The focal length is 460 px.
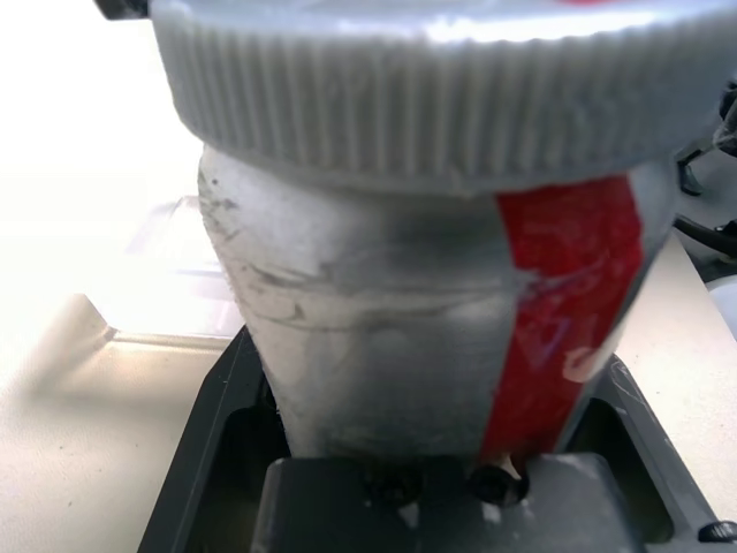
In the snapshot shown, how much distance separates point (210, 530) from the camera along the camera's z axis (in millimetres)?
68

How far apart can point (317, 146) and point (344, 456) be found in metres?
0.043

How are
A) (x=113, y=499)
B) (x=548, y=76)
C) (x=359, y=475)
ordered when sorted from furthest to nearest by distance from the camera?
(x=113, y=499), (x=359, y=475), (x=548, y=76)

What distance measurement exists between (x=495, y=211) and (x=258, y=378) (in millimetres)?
57

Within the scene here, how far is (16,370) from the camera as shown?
176 millimetres

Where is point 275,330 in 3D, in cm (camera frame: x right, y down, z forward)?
(-1.3, 0.7, 6.2)

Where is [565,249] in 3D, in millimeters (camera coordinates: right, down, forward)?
(22, -3, 51)

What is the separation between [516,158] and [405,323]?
0.073 feet

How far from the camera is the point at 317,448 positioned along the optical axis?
0.239ft

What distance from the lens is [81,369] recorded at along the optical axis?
0.179 m

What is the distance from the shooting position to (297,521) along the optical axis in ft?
0.188

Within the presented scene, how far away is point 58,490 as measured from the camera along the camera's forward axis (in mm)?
151

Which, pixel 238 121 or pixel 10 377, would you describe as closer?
pixel 238 121

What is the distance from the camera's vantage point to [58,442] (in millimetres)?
161

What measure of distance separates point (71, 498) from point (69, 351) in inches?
2.30

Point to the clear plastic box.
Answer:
(174, 255)

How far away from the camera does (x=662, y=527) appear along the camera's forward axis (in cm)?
6.3

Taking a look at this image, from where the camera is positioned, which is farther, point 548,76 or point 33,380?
point 33,380

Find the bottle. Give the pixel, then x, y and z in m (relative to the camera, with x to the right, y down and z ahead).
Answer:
(380, 347), at (0.001, 0.009, 0.057)
